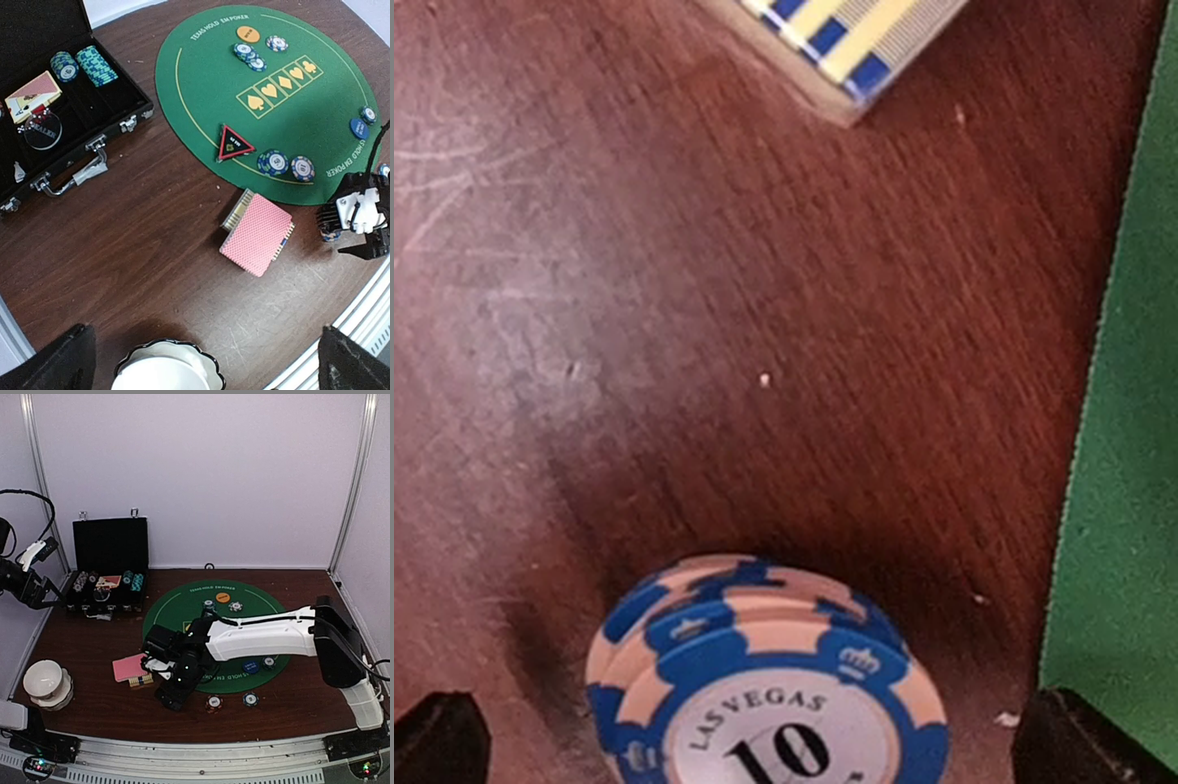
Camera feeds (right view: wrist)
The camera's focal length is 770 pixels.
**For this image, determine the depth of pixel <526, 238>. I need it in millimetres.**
Roughly 92 millimetres.

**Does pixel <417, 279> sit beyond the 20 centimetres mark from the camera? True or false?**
False.

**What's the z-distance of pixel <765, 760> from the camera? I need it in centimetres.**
Roughly 8.5 centimetres.

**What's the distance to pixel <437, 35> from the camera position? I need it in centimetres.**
Roughly 8.6 centimetres.

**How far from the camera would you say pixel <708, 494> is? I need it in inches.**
Roughly 3.9 inches.

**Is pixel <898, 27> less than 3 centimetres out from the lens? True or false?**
False.

